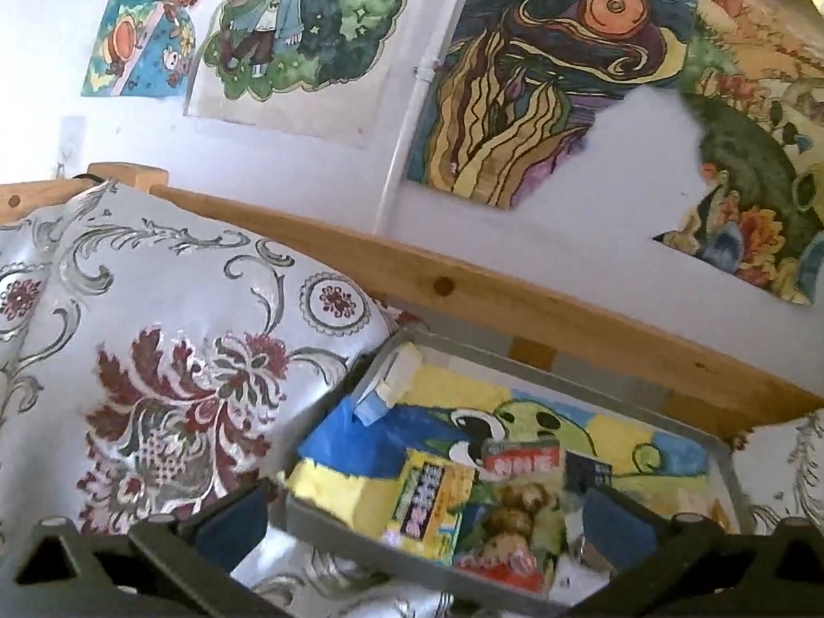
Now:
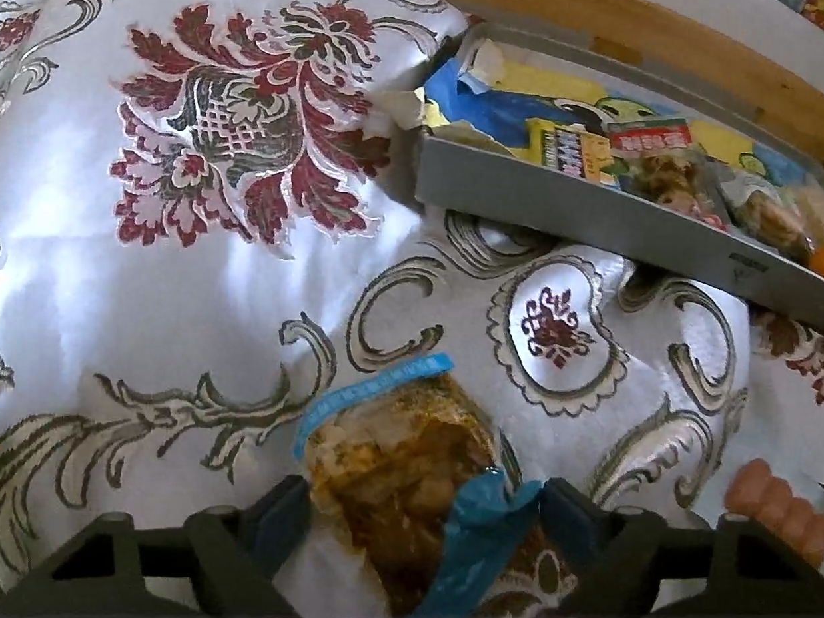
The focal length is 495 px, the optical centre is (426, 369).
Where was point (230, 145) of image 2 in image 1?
[160, 475]
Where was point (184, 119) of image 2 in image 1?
[129, 447]
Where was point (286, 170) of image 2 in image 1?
[197, 501]
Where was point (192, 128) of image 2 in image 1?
[136, 455]
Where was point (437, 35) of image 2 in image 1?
[348, 360]
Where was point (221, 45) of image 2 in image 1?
[165, 375]
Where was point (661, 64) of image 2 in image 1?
[573, 359]
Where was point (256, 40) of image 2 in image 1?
[192, 372]
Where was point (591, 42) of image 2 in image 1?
[509, 342]
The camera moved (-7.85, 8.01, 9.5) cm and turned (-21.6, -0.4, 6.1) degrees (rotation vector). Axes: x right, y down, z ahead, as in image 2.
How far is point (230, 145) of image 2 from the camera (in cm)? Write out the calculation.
In image 1: (160, 475)
Lens distortion: too large to triangulate
Depth by eye: about 19.7 cm
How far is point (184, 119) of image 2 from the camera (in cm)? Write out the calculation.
In image 1: (129, 447)
Lens distortion: too large to triangulate
Depth by eye: about 18.4 cm
